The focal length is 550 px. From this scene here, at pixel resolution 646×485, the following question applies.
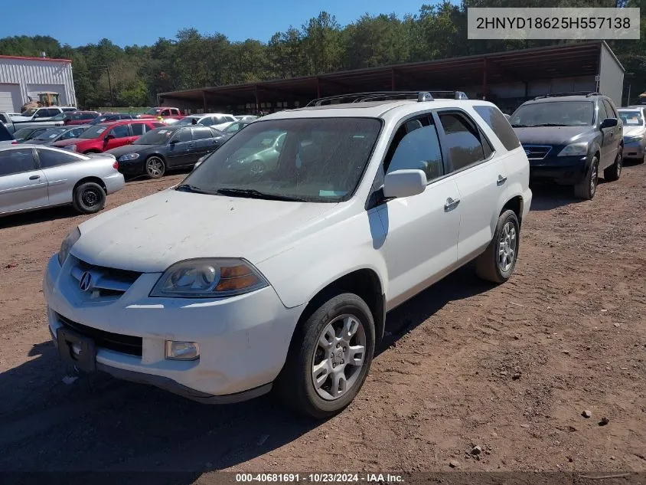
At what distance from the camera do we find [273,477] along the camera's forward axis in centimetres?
289

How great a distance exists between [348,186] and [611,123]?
347 inches

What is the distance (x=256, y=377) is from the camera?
2.89 metres

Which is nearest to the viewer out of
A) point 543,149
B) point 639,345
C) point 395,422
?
point 395,422

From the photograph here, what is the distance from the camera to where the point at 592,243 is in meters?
7.22

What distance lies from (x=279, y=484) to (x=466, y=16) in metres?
70.8

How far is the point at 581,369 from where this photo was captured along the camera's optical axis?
12.8ft

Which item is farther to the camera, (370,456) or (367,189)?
(367,189)

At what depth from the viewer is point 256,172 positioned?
414cm

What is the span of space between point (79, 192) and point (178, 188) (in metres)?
7.20

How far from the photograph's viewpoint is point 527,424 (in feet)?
10.8

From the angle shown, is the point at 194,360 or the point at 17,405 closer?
the point at 194,360

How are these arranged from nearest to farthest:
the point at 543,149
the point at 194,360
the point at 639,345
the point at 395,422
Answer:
1. the point at 194,360
2. the point at 395,422
3. the point at 639,345
4. the point at 543,149

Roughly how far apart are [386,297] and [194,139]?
550 inches

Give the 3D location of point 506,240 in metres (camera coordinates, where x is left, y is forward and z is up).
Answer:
(-1.84, 5.56, 0.02)

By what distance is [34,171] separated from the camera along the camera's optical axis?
9.96 metres

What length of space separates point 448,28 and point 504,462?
71.3 metres

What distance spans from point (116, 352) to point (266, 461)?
1000 millimetres

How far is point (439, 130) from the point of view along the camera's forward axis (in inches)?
180

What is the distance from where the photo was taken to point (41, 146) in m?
10.2

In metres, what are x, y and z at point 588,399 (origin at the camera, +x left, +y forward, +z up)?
(-1.69, 3.52, -1.00)

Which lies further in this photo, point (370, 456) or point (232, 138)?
point (232, 138)

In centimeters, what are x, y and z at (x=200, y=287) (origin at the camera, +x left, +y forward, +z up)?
(63, 284, -23)
